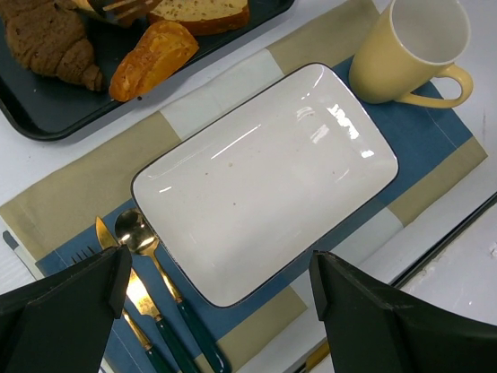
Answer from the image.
<question>Where's the smooth white rectangular plate at (248, 192) relative to the claw, left or right?</question>
<answer>right</answer>
<question>Distance the end effector must still advance to come level with the dark brown pastry at (46, 36)? (Unit: centimeters) No need to be exact. Just the number.</question>
<answer>24</answer>
<question>Moving forward 20 cm along where it's aimed, does the hand stay short of the bread slice at (203, 17)? Answer yes or no.</question>
<answer>Yes</answer>
<question>What's the horizontal offset of the glossy black tray at (47, 109) from the tool tip in this view? (Unit: centimeters) No need to be exact.</question>
<answer>18 left</answer>
